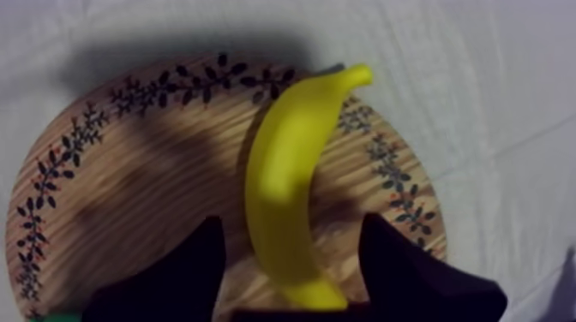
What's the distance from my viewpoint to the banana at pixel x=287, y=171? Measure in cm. Around 16.8 centimetres.
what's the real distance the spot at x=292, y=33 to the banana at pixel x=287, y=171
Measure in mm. It comes to 92 millimetres.
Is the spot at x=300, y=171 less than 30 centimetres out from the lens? Yes
